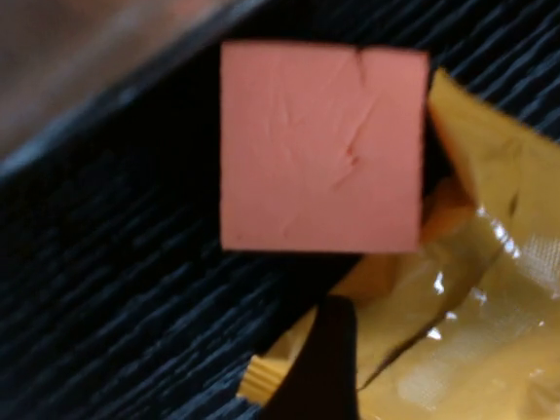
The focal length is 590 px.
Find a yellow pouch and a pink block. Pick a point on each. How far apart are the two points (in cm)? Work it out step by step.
Yellow pouch: at (533, 336), depth ≈ 12.8 cm
Pink block: at (323, 120), depth ≈ 11.1 cm
Difference in the image plane ≈ 6.4 cm
Depth difference = 12.8 - 11.1 = 1.7 cm
Straight-line distance = √(difference in the image plane² + depth difference²) = √(6.4² + 1.7²) = 6.6 cm
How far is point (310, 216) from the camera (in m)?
0.113
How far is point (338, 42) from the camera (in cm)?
14.2
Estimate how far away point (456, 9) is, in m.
0.144
